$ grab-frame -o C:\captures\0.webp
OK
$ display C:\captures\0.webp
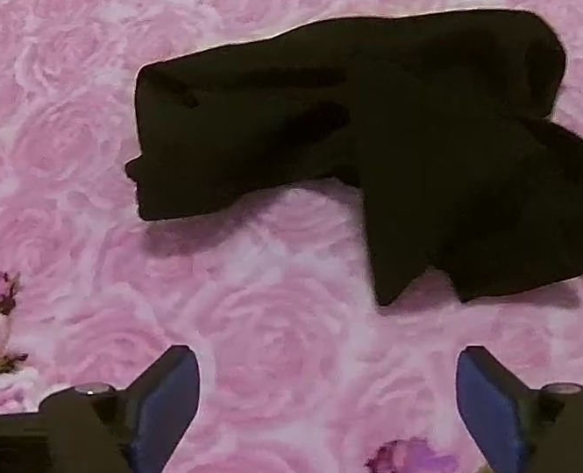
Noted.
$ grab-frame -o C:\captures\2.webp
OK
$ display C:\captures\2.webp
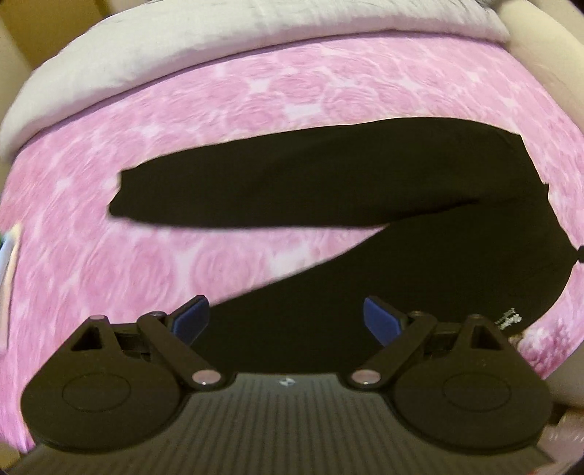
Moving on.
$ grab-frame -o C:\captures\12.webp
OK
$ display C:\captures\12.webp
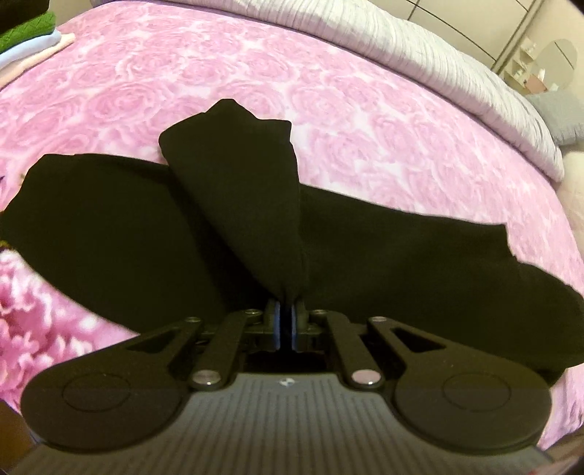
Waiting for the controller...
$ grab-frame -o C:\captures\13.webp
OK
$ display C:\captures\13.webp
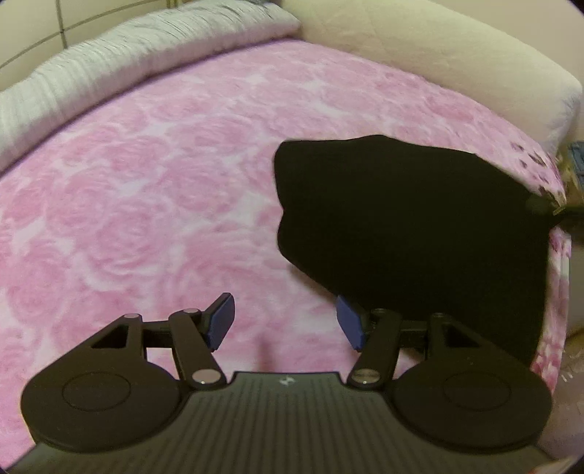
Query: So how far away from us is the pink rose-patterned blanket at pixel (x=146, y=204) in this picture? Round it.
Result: 32 cm.
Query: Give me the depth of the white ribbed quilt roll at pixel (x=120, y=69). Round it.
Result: 52 cm.
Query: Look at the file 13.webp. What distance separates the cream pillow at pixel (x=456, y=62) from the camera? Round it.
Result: 62 cm.
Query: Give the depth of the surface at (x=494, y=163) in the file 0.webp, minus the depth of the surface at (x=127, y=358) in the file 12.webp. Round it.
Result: 40 cm.
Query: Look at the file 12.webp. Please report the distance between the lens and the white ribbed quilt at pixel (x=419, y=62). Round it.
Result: 63 cm.
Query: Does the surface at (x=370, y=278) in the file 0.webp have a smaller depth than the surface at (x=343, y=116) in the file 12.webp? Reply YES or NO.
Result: NO.
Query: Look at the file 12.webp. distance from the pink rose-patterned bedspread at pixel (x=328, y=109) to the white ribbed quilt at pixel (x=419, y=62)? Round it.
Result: 48 cm.
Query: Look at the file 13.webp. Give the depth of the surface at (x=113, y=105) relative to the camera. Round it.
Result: 54 cm.
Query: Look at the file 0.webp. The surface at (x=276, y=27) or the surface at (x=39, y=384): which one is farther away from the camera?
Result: The surface at (x=276, y=27).
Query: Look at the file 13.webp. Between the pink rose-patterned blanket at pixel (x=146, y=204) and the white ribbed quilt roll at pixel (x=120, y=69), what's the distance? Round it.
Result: 50 cm.
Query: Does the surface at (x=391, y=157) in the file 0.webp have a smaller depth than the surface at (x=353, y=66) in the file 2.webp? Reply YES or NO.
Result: YES.
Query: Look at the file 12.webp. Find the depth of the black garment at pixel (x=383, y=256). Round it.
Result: 25 cm.
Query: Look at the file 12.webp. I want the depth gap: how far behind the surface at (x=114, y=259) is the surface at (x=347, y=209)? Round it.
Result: 8 cm.
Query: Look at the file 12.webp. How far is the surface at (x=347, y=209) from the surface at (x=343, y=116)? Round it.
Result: 25 cm.
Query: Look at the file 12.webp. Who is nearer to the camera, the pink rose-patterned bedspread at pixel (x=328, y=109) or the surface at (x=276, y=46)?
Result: The pink rose-patterned bedspread at pixel (x=328, y=109).
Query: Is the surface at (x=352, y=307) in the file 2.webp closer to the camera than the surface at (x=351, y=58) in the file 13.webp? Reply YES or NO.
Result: YES.
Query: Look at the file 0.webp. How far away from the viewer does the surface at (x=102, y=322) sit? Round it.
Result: 53 cm.
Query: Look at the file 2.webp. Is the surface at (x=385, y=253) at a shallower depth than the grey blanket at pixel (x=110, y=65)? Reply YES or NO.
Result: YES.
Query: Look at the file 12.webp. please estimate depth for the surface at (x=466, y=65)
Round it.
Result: 64 cm.
